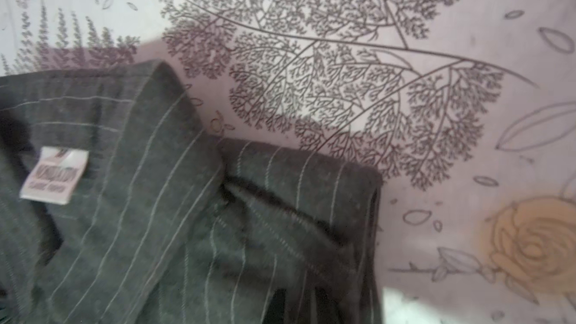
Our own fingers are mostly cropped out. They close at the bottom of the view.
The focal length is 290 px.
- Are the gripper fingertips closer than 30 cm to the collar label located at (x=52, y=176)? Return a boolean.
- true
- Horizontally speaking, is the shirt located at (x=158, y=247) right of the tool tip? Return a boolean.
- false
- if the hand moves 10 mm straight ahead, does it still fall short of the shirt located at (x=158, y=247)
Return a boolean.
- true
